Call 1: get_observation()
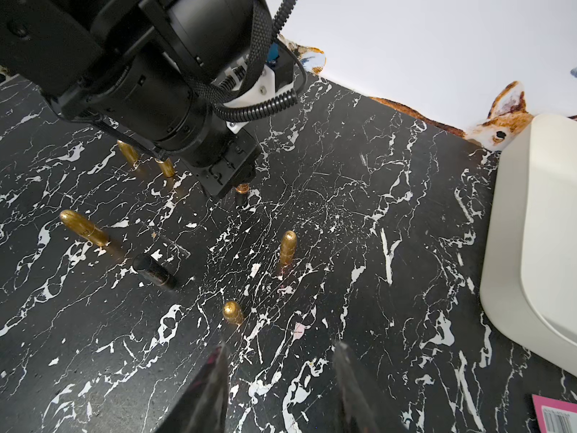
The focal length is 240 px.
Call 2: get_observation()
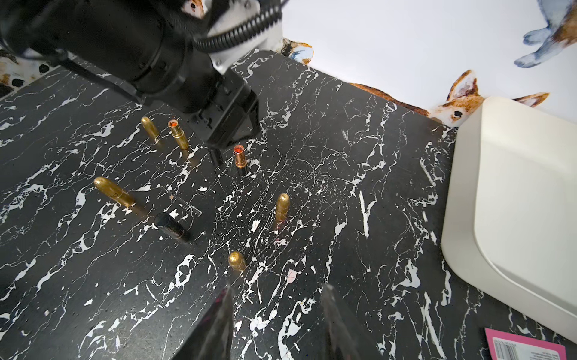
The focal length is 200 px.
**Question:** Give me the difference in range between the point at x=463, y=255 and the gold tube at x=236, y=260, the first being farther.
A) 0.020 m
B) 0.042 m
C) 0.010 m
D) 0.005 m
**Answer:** B

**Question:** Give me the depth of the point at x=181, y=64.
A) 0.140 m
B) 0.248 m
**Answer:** A

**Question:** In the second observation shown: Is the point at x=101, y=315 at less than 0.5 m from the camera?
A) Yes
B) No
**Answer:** A

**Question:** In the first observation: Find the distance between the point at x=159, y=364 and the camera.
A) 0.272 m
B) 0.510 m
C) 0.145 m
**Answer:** A

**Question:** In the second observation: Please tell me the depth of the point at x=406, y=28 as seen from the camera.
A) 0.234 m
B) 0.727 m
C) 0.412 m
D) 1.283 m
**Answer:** C

